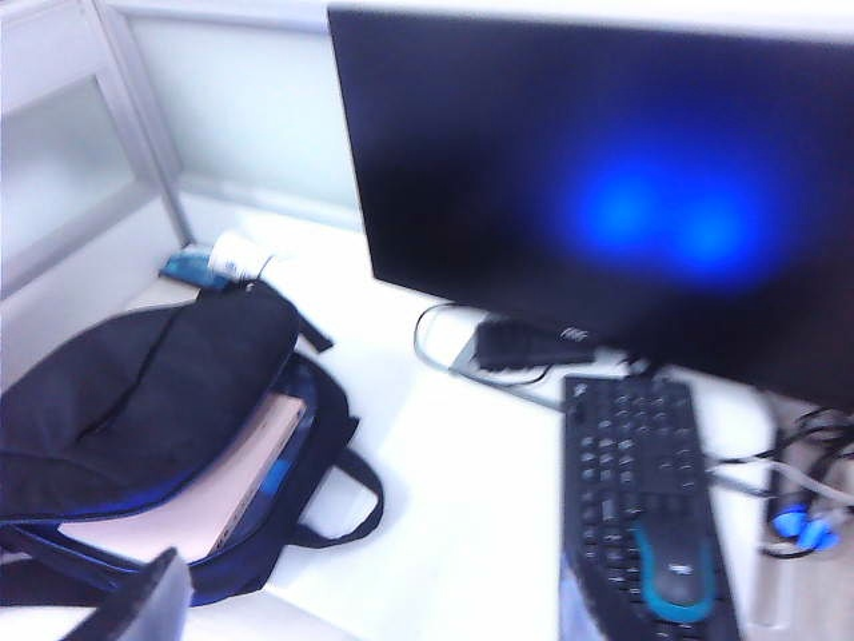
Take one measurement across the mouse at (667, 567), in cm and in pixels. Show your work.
Physical size ≈ 6.1 cm
Endpoints: (641, 571), (712, 562)
Apparent size = √((712 − 641)² + (571 − 562)²) = 72 px
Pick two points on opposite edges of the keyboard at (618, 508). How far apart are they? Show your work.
Physical size ≈ 13.6 cm
Endpoints: (563, 508), (710, 508)
Apparent size = 710 − 563 = 147 px
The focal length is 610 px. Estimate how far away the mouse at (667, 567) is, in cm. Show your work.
Distance = focal length × physical size / apparent size = 610 × 6.1 / 72 = 51.7 cm
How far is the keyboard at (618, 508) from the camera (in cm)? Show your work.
Distance = focal length × physical size / apparent size = 610 × 13.6 / 147 = 56.4 cm
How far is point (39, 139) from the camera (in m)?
0.840
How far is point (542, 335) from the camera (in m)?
0.760
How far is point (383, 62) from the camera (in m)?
0.573
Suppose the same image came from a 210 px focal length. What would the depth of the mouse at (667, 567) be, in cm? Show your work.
Distance = focal length × physical size / apparent size = 210 × 6.1 / 72 = 17.8 cm
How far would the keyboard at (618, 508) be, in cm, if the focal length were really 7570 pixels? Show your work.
Distance = focal length × physical size / apparent size = 7570 × 13.6 / 147 = 700.4 cm
